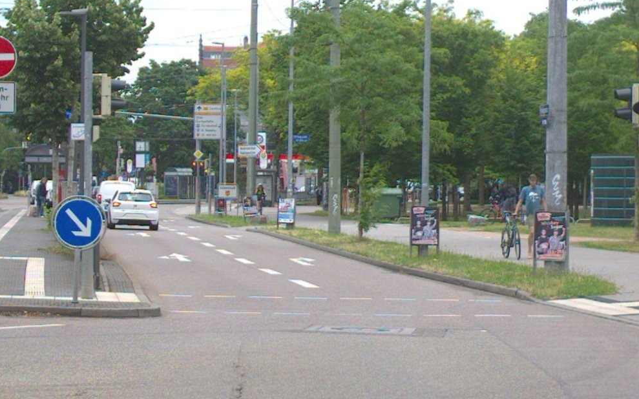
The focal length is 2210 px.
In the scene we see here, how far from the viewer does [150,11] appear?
146 ft

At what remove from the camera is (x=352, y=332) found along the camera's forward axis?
25.7m

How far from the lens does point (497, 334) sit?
86.1 feet

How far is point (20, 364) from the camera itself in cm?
1944

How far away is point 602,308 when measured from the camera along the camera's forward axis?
31.7 meters

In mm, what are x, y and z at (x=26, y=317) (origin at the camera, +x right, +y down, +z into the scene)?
(-3602, 1440, 27151)

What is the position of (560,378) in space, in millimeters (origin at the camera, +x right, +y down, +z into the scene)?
(2163, 1601, 19902)

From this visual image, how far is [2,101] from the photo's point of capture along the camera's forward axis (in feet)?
102

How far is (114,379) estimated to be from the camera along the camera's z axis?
60.0ft

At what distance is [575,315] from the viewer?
30.5 metres

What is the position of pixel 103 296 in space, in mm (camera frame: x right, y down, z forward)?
(-3053, 1362, 31207)

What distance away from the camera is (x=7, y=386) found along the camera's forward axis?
17298 mm
